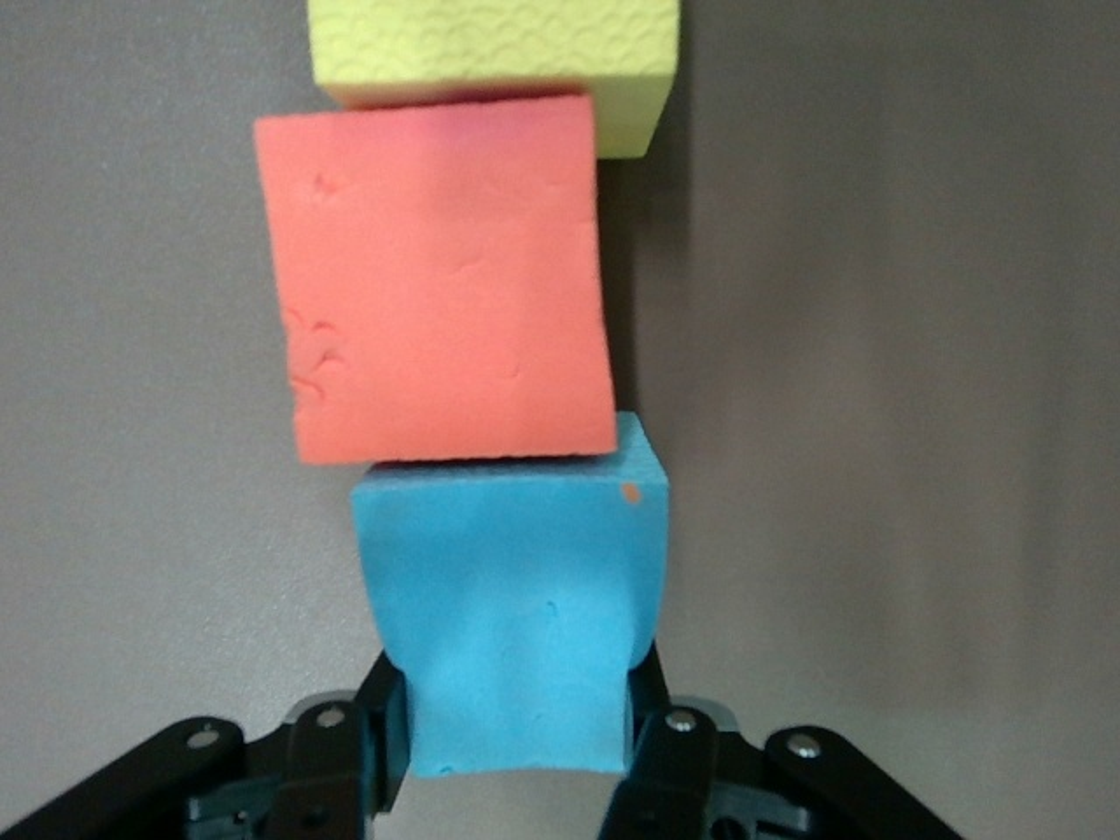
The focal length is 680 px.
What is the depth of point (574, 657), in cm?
13.2
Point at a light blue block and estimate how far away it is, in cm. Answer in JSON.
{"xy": [511, 595], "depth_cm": 12.7}
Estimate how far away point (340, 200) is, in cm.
11.7
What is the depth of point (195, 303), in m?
0.174
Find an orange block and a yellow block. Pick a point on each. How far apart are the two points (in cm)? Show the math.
Orange block: pixel (447, 282), depth ≈ 12.0 cm
Yellow block: pixel (492, 53), depth ≈ 10.9 cm
Gap across the image ≈ 3.6 cm
Depth gap = 12.0 − 10.9 = 1.1 cm
Straight-line distance = √(gap across the image² + depth gap²) = √(3.6² + 1.1²) = 3.8 cm
